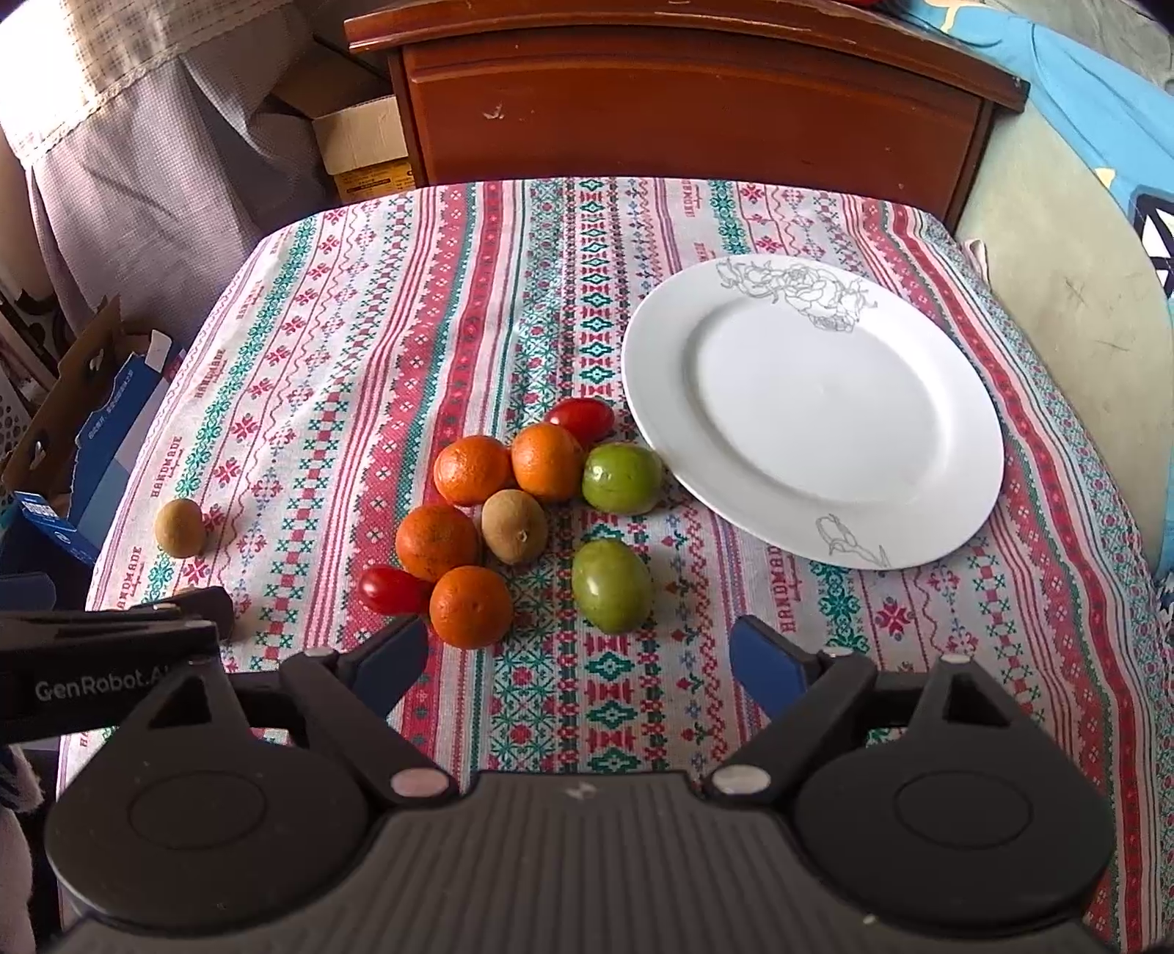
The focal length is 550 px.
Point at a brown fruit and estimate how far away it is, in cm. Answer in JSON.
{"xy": [177, 521], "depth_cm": 20.6}
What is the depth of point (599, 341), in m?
0.278
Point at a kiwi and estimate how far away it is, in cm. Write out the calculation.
Location: (511, 518)
Opposite edges: (514, 489), (514, 564)
Span in pixels = 564 − 489 = 75 px
Physical span ≈ 2.8 cm
Distance from the camera = focal length × physical span ÷ span in pixels = 550 × 2.8 ÷ 75 = 20.5 cm
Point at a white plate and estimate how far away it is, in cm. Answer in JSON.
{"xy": [813, 409], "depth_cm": 24.6}
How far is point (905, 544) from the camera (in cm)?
19.5
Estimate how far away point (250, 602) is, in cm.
20.6
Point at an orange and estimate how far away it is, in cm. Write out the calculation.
Location: (470, 607)
Opposite edges: (429, 607), (512, 607)
Span in pixels = 512 − 429 = 83 px
Physical span ≈ 2.9 cm
Distance from the camera = focal length × physical span ÷ span in pixels = 550 × 2.9 ÷ 83 = 19.2 cm
